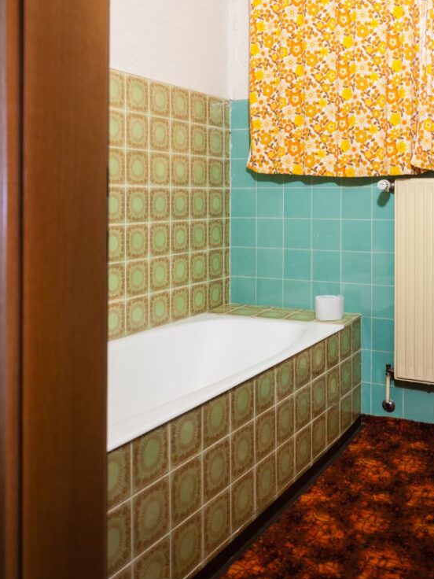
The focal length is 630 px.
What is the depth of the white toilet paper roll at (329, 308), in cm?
293.0
